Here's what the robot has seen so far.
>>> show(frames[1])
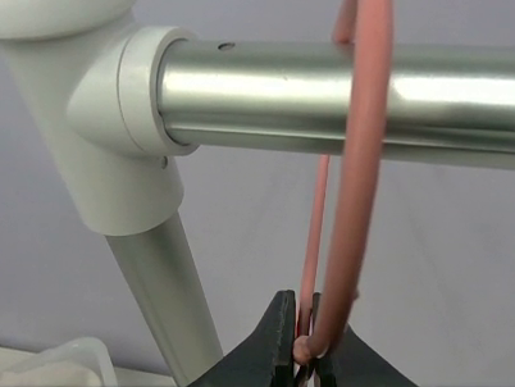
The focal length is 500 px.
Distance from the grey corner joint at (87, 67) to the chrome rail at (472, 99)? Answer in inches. 2.7 in.
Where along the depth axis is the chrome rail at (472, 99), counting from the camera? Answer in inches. 3.1 in.
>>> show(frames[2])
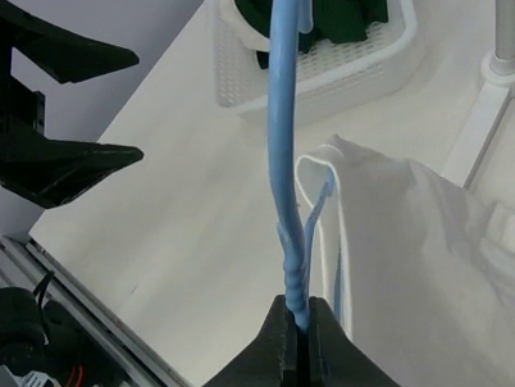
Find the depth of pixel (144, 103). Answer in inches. 35.1 in.
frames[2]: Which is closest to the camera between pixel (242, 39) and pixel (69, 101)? Pixel (242, 39).
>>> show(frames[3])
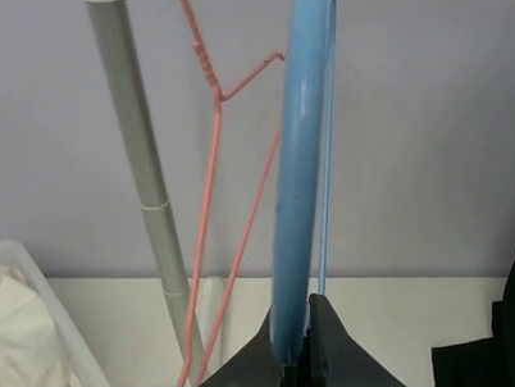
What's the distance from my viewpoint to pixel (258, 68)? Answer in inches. 20.2 in.
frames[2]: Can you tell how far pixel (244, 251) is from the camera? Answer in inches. 25.1 in.
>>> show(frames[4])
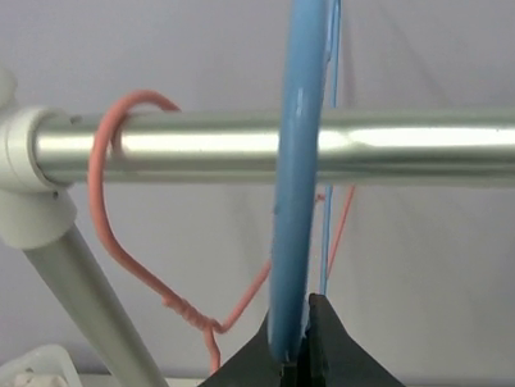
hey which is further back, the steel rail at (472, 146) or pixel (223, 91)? Pixel (223, 91).
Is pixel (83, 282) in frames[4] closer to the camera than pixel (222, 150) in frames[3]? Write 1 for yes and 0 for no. 1
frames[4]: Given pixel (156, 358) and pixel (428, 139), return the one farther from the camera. Pixel (156, 358).
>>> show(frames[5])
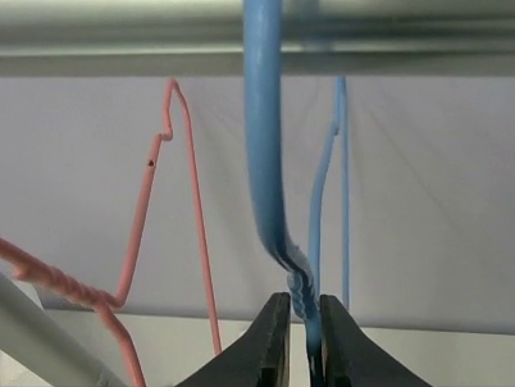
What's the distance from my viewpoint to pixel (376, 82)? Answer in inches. 12.7 in.
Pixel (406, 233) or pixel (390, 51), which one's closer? Pixel (390, 51).
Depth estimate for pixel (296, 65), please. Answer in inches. 2.6 in.
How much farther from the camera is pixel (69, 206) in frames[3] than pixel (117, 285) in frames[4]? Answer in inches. 4.8 in.
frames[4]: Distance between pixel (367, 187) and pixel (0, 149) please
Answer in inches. 12.0 in.
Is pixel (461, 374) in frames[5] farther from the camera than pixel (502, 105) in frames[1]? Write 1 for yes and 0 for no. 1
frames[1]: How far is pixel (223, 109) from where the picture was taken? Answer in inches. 3.7 in.
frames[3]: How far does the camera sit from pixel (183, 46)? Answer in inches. 20.3 in.
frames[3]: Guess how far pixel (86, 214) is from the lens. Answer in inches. 27.7 in.
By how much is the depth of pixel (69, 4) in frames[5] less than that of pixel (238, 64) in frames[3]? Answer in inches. 18.0 in.
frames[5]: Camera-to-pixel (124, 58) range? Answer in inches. 2.7 in.
